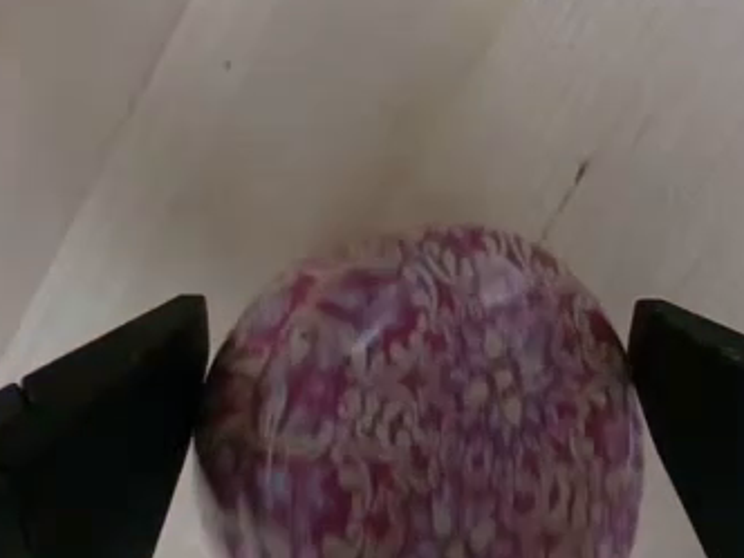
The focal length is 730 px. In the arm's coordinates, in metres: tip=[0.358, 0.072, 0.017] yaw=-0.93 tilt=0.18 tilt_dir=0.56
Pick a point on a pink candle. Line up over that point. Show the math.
Pink candle: at (415, 408)
Where the gripper would land: (417, 329)
Error right in the image: about -0.001 m
Error up in the image: about -0.005 m
Image right, in the arm's axes = (cos(yaw), sin(yaw)) = (cos(-0.93), sin(-0.93)) = (0.598, -0.802)
Image up, in the arm's axes = (-sin(yaw), cos(yaw)) = (0.802, 0.598)
Move = error right * image right + error up * image up = -0.001 * (0.598, -0.802) + (-0.005) * (0.802, 0.598) = (-0.005, -0.002) m
New position = tip + move = (0.358, 0.072) + (-0.005, -0.002) = (0.353, 0.070) m
Length of the move = sqrt((-0.005)^2 + (-0.002)^2) = 0.005 m
Lined up before the move (within 0.02 m)? 0.005 < 0.02, so yes
